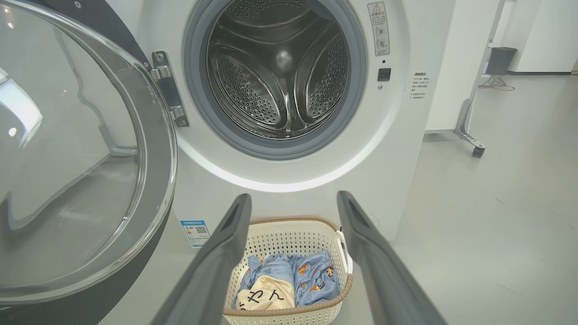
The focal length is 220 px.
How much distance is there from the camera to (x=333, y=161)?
1.725ft

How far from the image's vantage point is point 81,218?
259 mm

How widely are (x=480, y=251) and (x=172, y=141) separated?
32.56 inches

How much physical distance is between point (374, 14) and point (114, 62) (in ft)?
1.268

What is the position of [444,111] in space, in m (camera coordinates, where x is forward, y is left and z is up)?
(1.111, -0.790, 0.315)

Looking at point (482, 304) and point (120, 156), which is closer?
point (120, 156)

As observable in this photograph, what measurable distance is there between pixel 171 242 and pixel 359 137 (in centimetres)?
67.5

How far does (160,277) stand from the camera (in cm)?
62.7

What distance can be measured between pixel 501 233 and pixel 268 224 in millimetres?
725

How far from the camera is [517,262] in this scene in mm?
578

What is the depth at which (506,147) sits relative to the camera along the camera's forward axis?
112.1cm

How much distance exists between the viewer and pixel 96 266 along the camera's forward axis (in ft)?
0.723

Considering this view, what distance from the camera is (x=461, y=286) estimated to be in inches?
21.38

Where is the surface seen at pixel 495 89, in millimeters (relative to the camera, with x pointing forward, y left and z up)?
(2083, -2012, 821)

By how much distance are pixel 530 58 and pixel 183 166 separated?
375.2 cm

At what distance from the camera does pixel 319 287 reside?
1.583 ft

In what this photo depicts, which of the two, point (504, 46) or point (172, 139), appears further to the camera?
point (504, 46)

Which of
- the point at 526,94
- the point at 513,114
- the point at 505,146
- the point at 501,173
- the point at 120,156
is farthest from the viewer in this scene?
the point at 526,94

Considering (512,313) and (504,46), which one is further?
(504,46)

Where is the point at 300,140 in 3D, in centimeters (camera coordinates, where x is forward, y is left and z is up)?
(52.0, -2.8, 7.7)

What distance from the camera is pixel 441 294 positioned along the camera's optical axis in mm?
530

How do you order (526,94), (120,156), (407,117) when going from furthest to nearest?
(526,94)
(407,117)
(120,156)

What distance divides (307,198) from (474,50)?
3.502 ft
